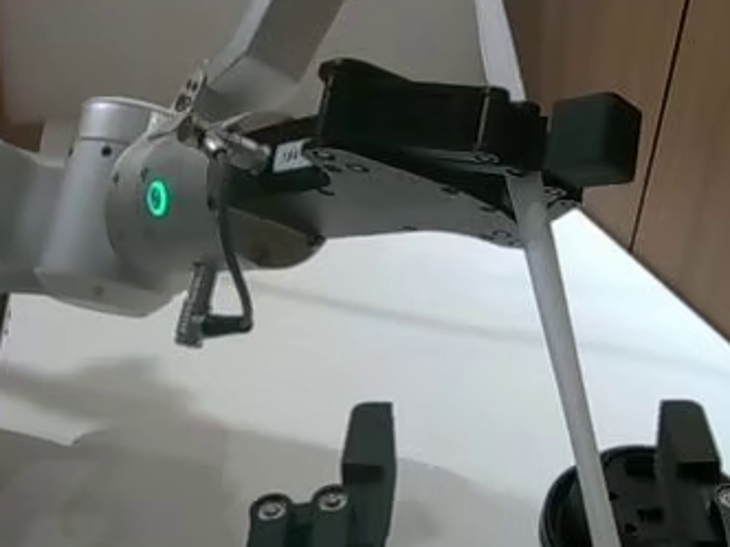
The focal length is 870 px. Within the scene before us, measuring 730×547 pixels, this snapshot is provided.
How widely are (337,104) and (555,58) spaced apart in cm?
72.3

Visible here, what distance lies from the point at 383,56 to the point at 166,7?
0.25 m

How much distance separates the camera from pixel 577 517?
32.1 cm

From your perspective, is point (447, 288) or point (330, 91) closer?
point (330, 91)

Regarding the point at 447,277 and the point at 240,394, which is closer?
the point at 240,394

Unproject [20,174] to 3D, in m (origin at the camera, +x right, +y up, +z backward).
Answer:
(-0.146, 0.043, -0.389)

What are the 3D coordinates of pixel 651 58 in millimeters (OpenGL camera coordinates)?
(247, 186, -718)

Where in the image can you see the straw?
(561,345)

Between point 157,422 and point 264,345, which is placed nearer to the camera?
point 157,422

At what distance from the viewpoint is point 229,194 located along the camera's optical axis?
11.70 inches

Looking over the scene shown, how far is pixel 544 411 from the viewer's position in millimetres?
546

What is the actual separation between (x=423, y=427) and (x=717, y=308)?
28.1cm

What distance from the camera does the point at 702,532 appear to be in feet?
0.47

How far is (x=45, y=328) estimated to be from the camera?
23.68 inches

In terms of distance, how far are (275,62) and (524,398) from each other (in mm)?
302

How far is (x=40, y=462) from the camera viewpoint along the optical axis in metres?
0.48

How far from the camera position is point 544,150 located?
0.21 m

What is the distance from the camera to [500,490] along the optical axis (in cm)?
47.8
